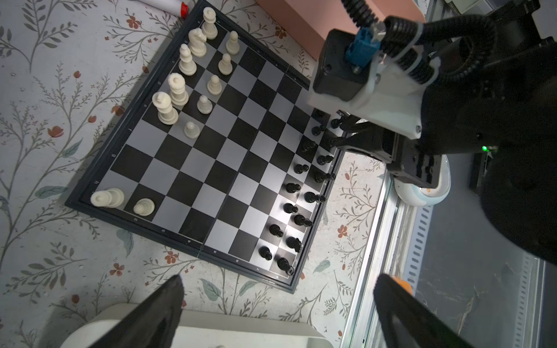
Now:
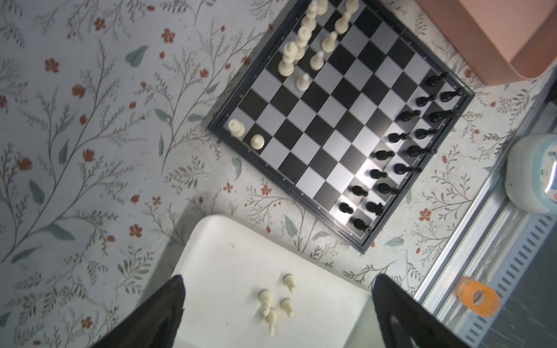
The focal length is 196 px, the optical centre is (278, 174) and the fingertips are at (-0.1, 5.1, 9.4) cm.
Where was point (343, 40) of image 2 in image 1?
[230, 81]
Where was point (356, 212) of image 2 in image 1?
[277, 252]
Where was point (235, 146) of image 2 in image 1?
[116, 216]
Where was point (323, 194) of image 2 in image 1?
[239, 244]
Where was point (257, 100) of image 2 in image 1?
[137, 157]
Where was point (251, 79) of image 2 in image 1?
[125, 133]
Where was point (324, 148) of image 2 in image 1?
[231, 194]
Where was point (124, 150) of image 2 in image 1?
out of view
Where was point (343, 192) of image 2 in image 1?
[261, 236]
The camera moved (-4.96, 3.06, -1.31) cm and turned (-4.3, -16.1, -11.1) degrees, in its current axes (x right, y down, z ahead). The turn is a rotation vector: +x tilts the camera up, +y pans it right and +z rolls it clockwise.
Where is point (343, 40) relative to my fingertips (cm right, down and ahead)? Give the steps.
Match in image 1: (230, 81)
Lens distortion: small
Without the rotation = (230, 81) rotated by (4.3, 16.1, 11.1) degrees = (305, 62)
Shift in x = 305 - 343 = -38 px
Pixels from centre = 305 - 278 = 27 px
Depth = (focal length × move right - pixels from centre × move ahead) / shift = (196 × (-4.96) - 27 × (-1.31)) / (-38) = (-972.16 - (-35.37)) / (-38) = -936.79 / (-38) = 24.7 cm
Right of the camera ≈ 8.2 cm
Down from the camera ≈ -15.8 cm
From the fingertips = (right, down, depth) - fingertips = (8.2, -15.8, 24.7) - (-0.1, 5.1, 9.4) = (8.3, -20.9, 15.3) cm
If I closed now, would that point be between the fingertips? no
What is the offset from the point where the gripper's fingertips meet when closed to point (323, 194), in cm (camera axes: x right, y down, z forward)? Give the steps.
Match in image 1: (239, 244)
Lens distortion: small
Without the rotation = (239, 244) rotated by (4.3, 16.1, 11.1) degrees = (284, 223)
Shift in x = 284 - 323 = -39 px
Pixels from centre = 284 - 278 = 6 px
Depth = (focal length × move right - pixels from centre × move ahead) / shift = (196 × (-4.96) - 6 × (-1.31)) / (-39) = (-972.16 - (-7.86)) / (-39) = -964.3 / (-39) = 24.7 cm
Right of the camera = (x - centre x) × depth / focal length = (323 - 278) × 24.7 / 196 = 5.7 cm
Down from the camera = (y - centre y) × depth / focal length = (194 - 174) × 24.7 / 196 = 2.5 cm
From the fingertips = (right, down, depth) - fingertips = (5.7, 2.5, 24.7) - (-0.1, 5.1, 9.4) = (5.8, -2.6, 15.3) cm
If I closed now, would that point be between the fingertips? no
